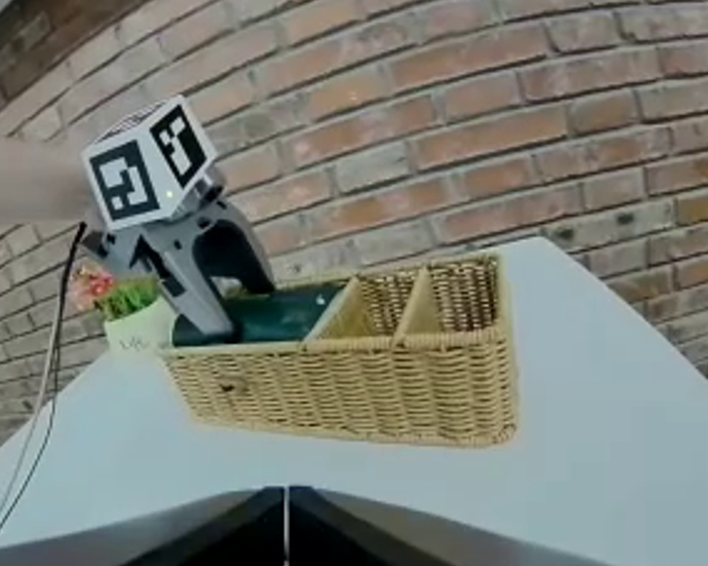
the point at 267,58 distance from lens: 51.0 centimeters
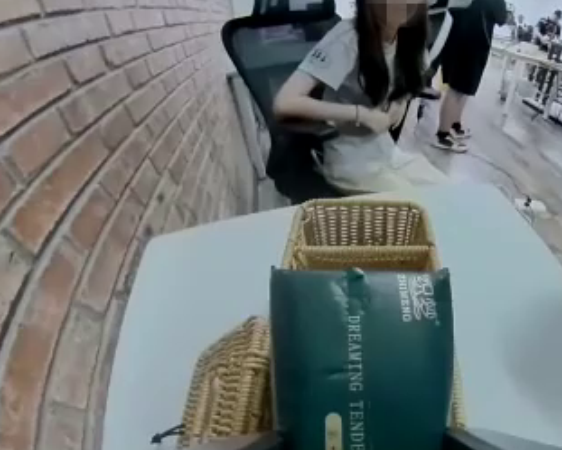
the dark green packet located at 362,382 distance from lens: 7.5 centimeters
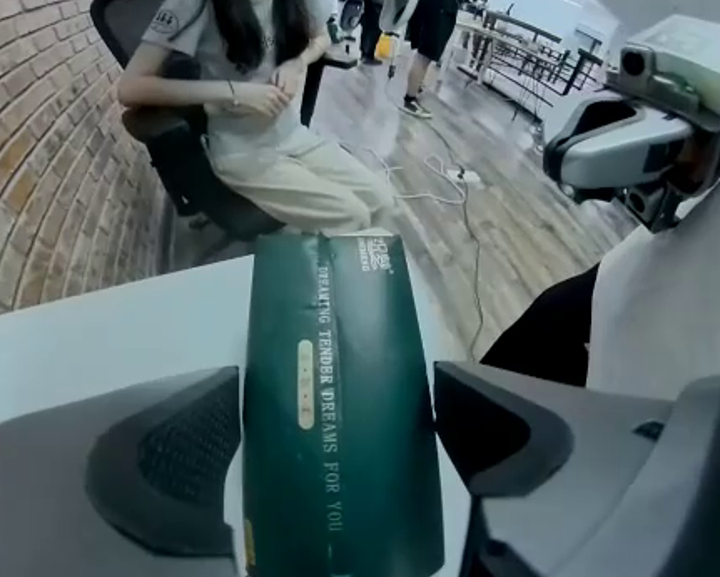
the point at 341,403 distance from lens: 8.6 centimeters
